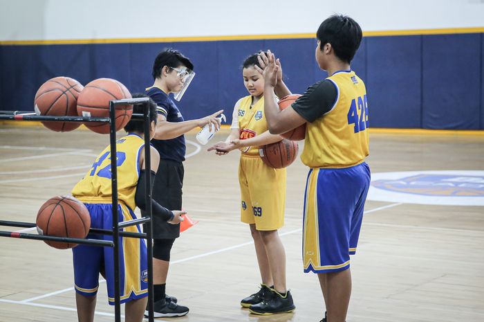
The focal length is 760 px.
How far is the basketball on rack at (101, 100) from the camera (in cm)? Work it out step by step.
Opposite edges: (76, 106), (132, 106)
Real span ~ 26.3 cm
Span in pixels = 132 - 76 = 56 px
Depth = focal length * real span / span in pixels = 760 * 26.3 / 56 = 356.9 cm
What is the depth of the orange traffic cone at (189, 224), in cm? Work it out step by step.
Opposite edges: (180, 232), (197, 221)
Real span ~ 12.3 cm
Span in pixels = sqrt((197 - 180)**2 + (232 - 221)**2) = 20 px
Depth = focal length * real span / span in pixels = 760 * 12.3 / 20 = 467.4 cm
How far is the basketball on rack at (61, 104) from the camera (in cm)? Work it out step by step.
Opposite edges: (59, 76), (59, 131)
Real span ~ 26.8 cm
Span in pixels = 131 - 76 = 55 px
Depth = focal length * real span / span in pixels = 760 * 26.8 / 55 = 370.3 cm
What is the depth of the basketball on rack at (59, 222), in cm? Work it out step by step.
Opposite edges: (35, 222), (90, 222)
Real span ~ 26.2 cm
Span in pixels = 90 - 35 = 55 px
Depth = focal length * real span / span in pixels = 760 * 26.2 / 55 = 362.0 cm
